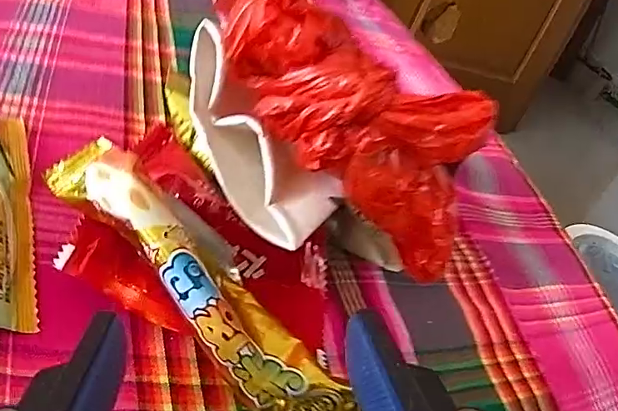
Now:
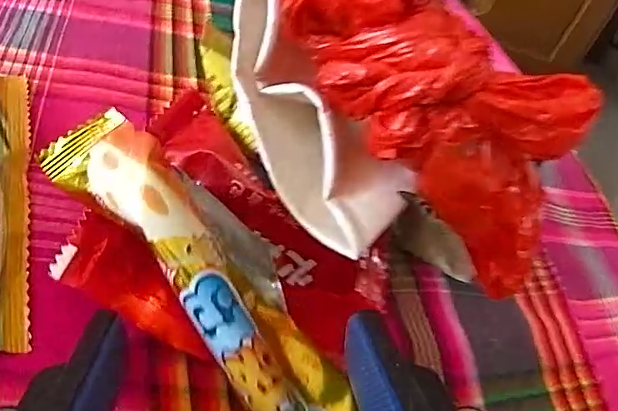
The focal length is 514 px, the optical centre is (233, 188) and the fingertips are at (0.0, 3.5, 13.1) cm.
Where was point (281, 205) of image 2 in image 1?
[234, 212]
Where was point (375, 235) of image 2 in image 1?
[309, 231]
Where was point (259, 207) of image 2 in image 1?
[217, 214]
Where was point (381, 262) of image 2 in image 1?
[321, 257]
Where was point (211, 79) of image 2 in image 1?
[175, 116]
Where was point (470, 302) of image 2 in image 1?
[404, 290]
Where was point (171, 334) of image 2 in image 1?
[151, 312]
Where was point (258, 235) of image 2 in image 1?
[219, 235]
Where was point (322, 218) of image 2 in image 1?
[266, 220]
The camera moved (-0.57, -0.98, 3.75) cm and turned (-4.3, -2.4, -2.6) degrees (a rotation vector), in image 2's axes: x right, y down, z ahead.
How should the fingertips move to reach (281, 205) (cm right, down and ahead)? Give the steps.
Same point in image 1: (234, 212)
Lens distortion: small
Without the rotation = (234, 212) rotated by (4.3, 2.4, 2.6) degrees = (255, 174)
Parallax in y = 174 - 205 = -31 px
Pixels from centre = 174 - 188 = -14 px
Depth = (focal length · move down - pixels from centre · move ahead) / parallax = (514 · (-0.98) - (-14) · 3.75) / (-31) = (-503.72 - (-52.5)) / (-31) = -451.22 / (-31) = 14.6 cm
Right of the camera = (x - centre x) · depth / focal length = (281 - 233) · 14.6 / 514 = 1.4 cm
Down from the camera = (y - centre y) · depth / focal length = (205 - 188) · 14.6 / 514 = 0.5 cm
From the fingertips = (right, down, depth) - fingertips = (1.4, 0.5, 14.6) - (0.0, 3.5, 13.1) = (1.4, -3.0, 1.5) cm
Would the fingertips close on that exact spot? no
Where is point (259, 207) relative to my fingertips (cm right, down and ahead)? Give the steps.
Same point in image 1: (217, 214)
Lens distortion: small
Without the rotation = (217, 214) rotated by (4.3, 2.4, 2.6) degrees = (238, 175)
Parallax in y = 175 - 207 = -32 px
Pixels from centre = 175 - 188 = -13 px
Depth = (focal length · move down - pixels from centre · move ahead) / parallax = (514 · (-0.98) - (-13) · 3.75) / (-32) = (-503.72 - (-48.75)) / (-32) = -454.97 / (-32) = 14.2 cm
Right of the camera = (x - centre x) · depth / focal length = (259 - 233) · 14.2 / 514 = 0.7 cm
Down from the camera = (y - centre y) · depth / focal length = (207 - 188) · 14.2 / 514 = 0.5 cm
From the fingertips = (right, down, depth) - fingertips = (0.7, 0.5, 14.2) - (0.0, 3.5, 13.1) = (0.7, -3.0, 1.1) cm
Would the fingertips close on that exact spot? no
